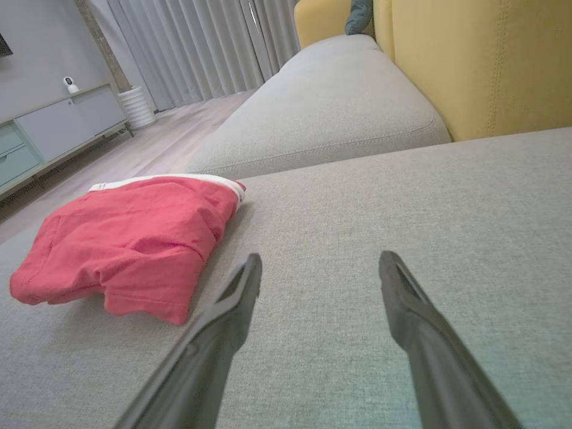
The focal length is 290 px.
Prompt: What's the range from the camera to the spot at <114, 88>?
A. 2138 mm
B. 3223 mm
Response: B

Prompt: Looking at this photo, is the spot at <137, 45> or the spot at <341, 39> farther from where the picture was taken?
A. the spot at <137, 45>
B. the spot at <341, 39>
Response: A

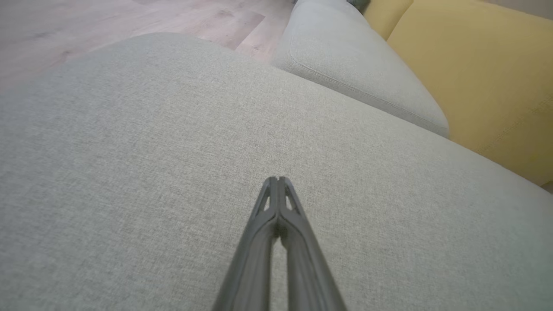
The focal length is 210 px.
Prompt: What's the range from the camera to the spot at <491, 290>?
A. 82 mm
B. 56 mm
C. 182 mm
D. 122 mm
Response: C

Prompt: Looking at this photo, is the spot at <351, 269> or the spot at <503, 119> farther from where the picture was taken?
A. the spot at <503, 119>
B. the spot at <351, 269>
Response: A

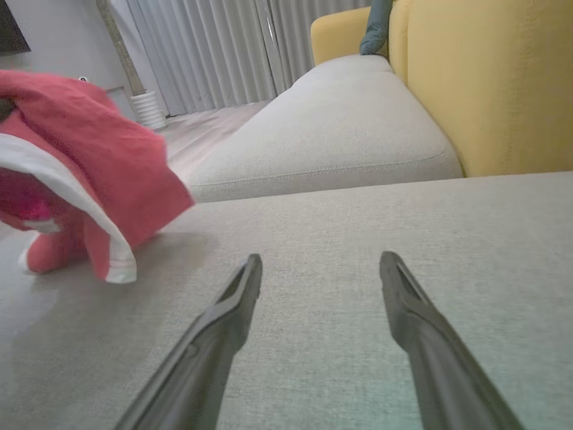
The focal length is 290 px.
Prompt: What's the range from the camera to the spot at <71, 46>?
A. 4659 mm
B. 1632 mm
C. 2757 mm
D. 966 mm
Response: C

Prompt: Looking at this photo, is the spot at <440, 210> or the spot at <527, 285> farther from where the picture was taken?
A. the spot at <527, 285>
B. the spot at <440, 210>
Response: B

